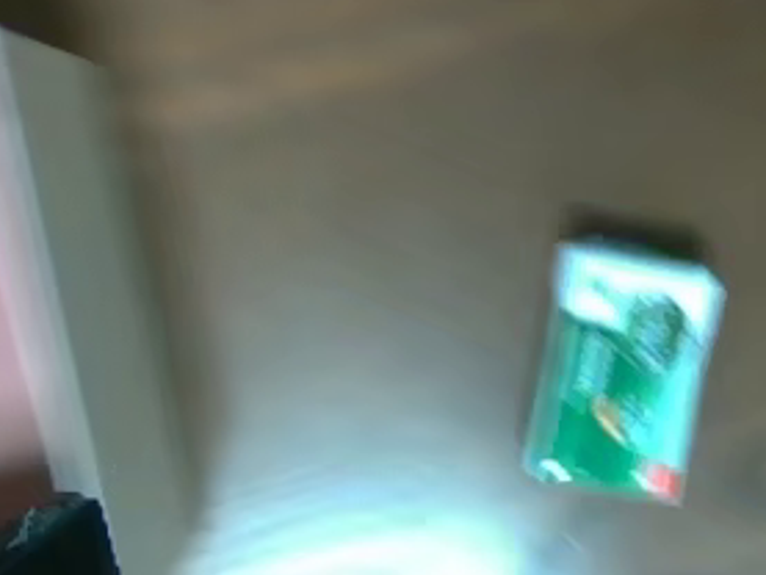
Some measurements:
The actual length of the green packet at [634, 297] is close to 9cm.
The breadth of the green packet at [634, 297] is about 6cm.
The range from the camera to the green packet at [634, 297] is 33cm.
